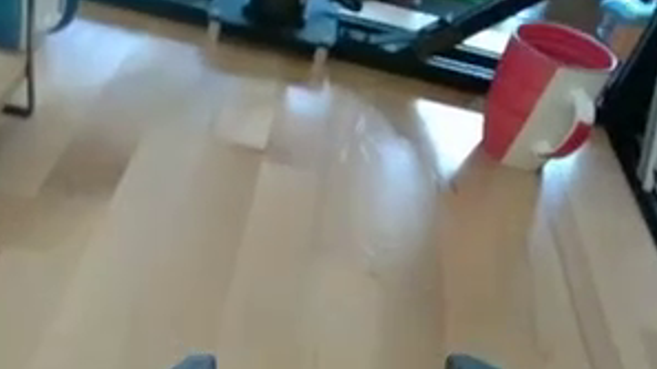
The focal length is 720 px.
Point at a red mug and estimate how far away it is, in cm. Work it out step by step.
Location: (545, 87)
Edges: (516, 167), (571, 27)
Apparent size = √((571 - 516)² + (167 - 27)²) = 150 px
Actual size ≈ 12.5 cm
Depth = focal length · actual size / apparent size = 720 · 12.5 / 150 = 60.0 cm
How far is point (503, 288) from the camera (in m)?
0.505
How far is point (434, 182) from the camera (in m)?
0.592
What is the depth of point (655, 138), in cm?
66.0
